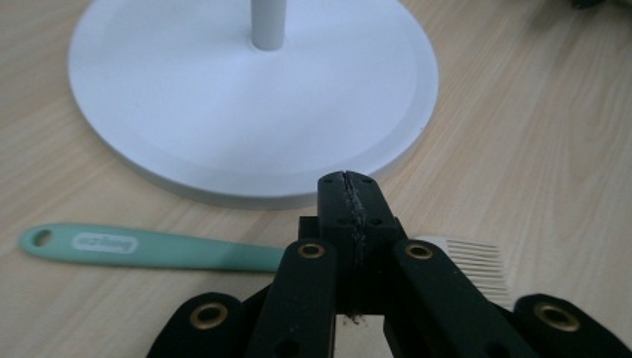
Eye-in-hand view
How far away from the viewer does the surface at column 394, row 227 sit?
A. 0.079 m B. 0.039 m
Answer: A
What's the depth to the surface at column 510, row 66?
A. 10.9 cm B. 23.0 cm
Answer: B
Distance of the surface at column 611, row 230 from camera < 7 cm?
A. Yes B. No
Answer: B
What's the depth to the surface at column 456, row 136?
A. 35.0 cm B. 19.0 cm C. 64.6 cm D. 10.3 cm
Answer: B
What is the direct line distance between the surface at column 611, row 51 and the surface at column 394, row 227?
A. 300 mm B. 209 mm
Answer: A
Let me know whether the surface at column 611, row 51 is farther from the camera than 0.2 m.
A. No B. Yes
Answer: B
